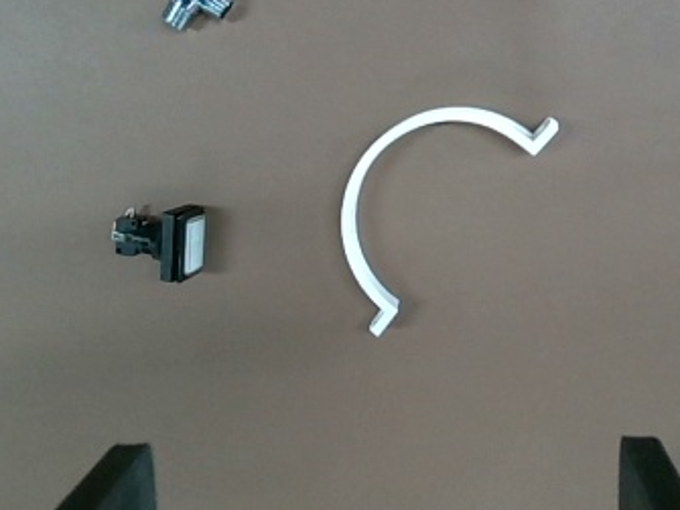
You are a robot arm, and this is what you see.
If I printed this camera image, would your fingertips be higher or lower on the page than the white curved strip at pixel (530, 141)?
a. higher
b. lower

b

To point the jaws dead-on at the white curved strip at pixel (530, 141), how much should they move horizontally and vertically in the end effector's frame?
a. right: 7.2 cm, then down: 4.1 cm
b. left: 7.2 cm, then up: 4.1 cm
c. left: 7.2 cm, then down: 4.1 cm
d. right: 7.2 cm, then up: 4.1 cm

d

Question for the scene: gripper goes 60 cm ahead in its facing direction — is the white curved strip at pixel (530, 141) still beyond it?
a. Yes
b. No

b

